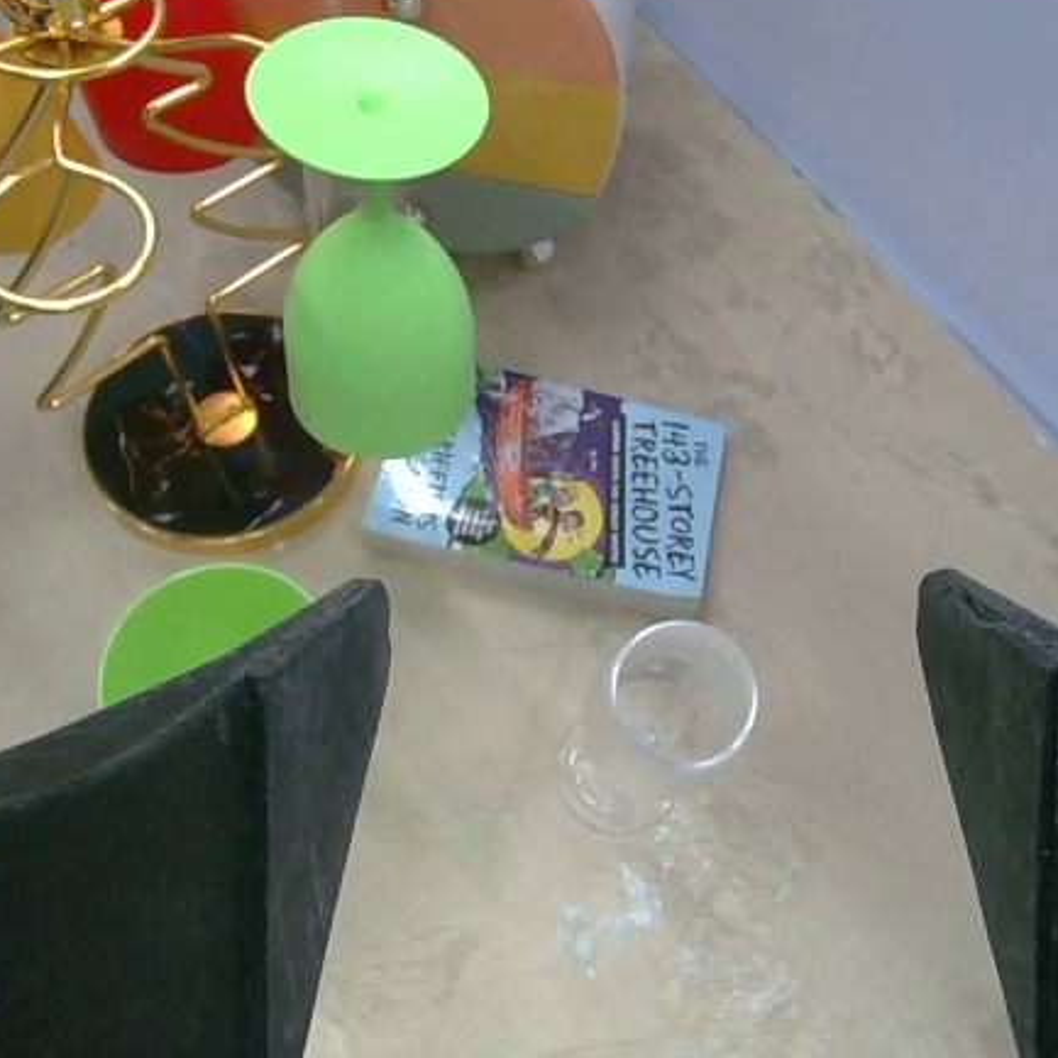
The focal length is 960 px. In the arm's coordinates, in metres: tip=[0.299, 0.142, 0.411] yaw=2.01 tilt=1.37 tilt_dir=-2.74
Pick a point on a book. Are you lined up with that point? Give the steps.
Book: pixel (582, 489)
Where the gripper would land if it went straight down: (507, 861)
Error right in the image ≈ 0.031 m
Error up in the image ≈ 0.209 m
Image right, in the arm's axes = (cos(yaw), sin(yaw)) = (cos(2.01), sin(2.01)) = (-0.425, 0.905)
Image up, in the arm's axes = (-sin(yaw), cos(yaw)) = (-0.905, -0.425)
Move = error right * image right + error up * image up = 0.031 * (-0.425, 0.905) + 0.209 * (-0.905, -0.425) = (-0.202, -0.061) m
New position = tip + move = (0.299, 0.142) + (-0.202, -0.061) = (0.097, 0.081) m
Distance to move = sqrt((-0.202)^2 + (-0.061)^2) = 0.211 m
Lined up (within 0.02 m)? 0.211 >= 0.02, so no
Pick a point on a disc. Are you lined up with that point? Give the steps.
Disc: pixel (367, 98)
Where the gripper would land if it went straight down: (507, 861)
Error right in the image ≈ -0.075 m
Error up in the image ≈ 0.200 m
Image right, in the arm's axes = (cos(yaw), sin(yaw)) = (cos(2.01), sin(2.01)) = (-0.425, 0.905)
Image up, in the arm's axes = (-sin(yaw), cos(yaw)) = (-0.905, -0.425)
Move = error right * image right + error up * image up = -0.075 * (-0.425, 0.905) + 0.200 * (-0.905, -0.425) = (-0.149, -0.153) m
New position = tip + move = (0.299, 0.142) + (-0.149, -0.153) = (0.150, -0.011) m
Distance to move = sqrt((-0.149)^2 + (-0.153)^2) = 0.214 m
Lined up (within 0.02 m)? 0.214 >= 0.02, so no
